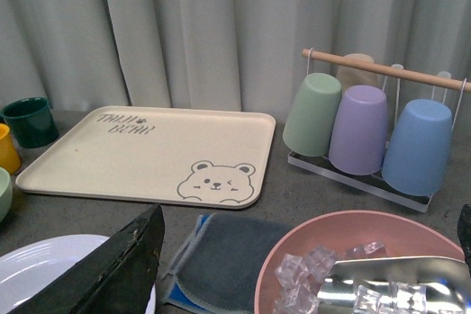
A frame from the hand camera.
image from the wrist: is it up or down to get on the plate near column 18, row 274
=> down
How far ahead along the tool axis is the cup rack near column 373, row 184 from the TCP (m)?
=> 0.342
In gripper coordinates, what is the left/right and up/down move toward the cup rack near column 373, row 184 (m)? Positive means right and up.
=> (0.136, -0.259)
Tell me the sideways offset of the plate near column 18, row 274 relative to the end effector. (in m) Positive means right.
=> -0.293
